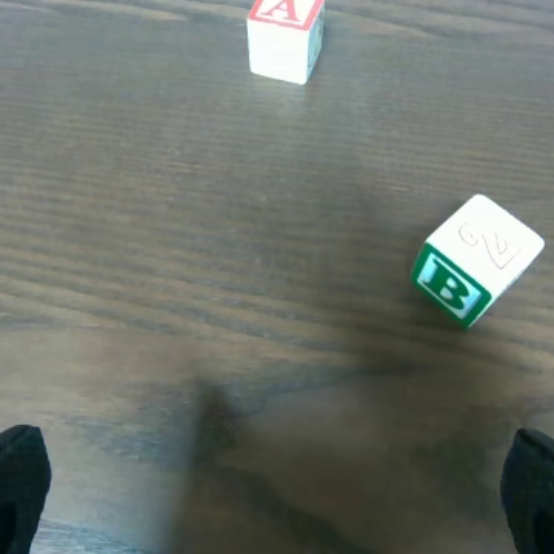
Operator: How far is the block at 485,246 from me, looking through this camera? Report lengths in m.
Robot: I'd estimate 0.172 metres.
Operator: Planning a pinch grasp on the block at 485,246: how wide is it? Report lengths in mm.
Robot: I'd say 41 millimetres.
